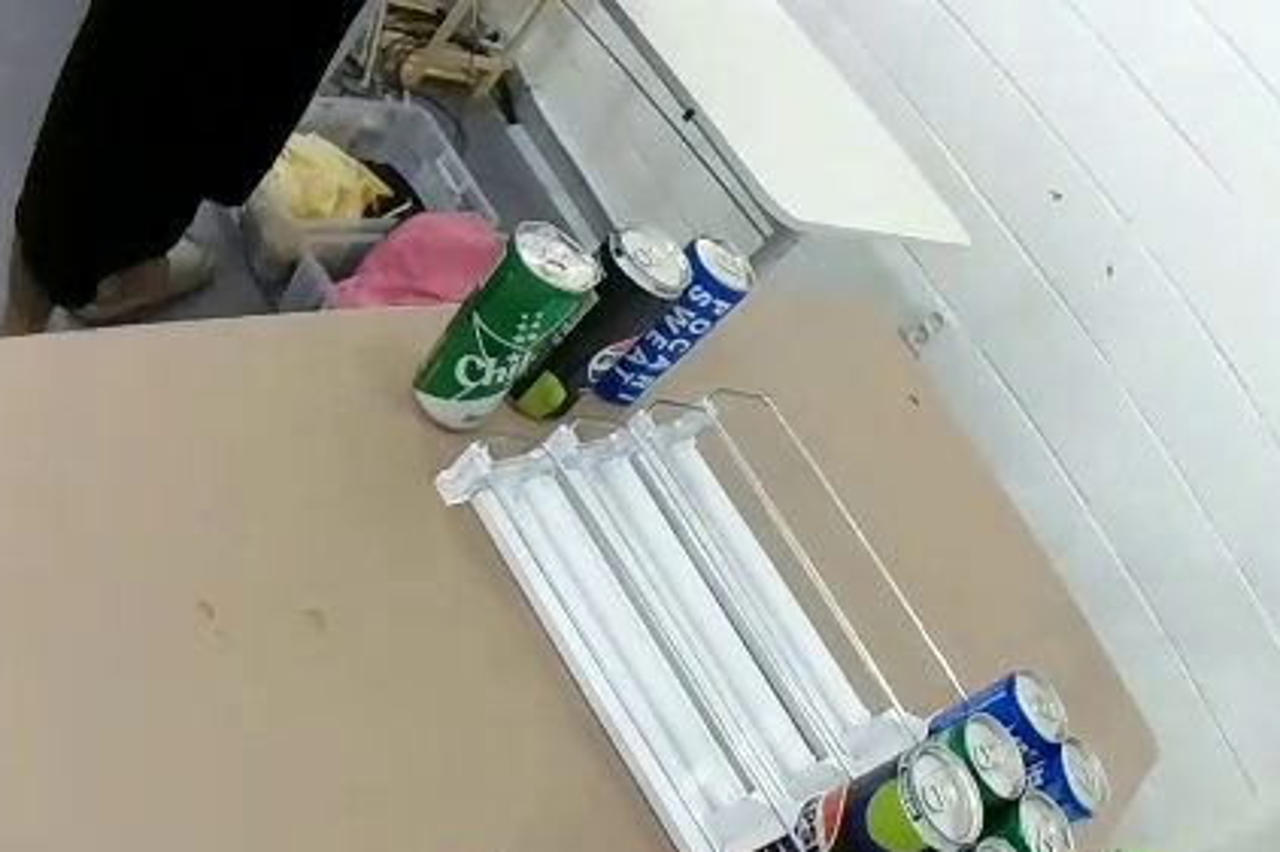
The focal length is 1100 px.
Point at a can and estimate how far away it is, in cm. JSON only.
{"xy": [541, 283], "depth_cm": 56.1}
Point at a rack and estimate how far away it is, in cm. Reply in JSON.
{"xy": [741, 698], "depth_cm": 67.3}
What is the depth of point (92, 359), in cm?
51.4
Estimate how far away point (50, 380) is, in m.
0.493
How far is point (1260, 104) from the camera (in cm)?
162.7
